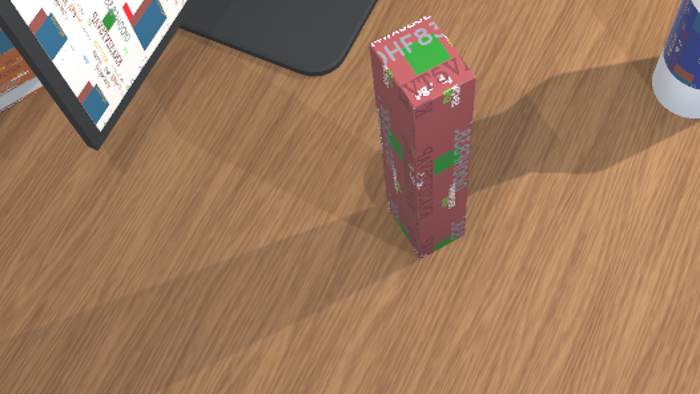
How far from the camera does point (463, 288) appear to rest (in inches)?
25.43

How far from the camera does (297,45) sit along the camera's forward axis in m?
0.73

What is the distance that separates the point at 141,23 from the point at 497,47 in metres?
0.28

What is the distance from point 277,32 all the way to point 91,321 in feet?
0.87

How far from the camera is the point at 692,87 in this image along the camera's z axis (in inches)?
25.67

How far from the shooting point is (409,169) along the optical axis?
1.791 ft

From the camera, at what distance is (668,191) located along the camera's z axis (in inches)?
26.12

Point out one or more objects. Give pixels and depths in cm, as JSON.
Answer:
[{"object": "box", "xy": [423, 132], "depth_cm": 49.3}]

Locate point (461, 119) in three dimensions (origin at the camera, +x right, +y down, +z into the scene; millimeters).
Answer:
(61, -43, 503)

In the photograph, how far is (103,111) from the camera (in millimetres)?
592

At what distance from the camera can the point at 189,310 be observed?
2.155 feet

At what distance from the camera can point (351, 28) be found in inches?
28.94

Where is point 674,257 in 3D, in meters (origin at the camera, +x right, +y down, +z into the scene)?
(0.230, 0.043, 0.642)
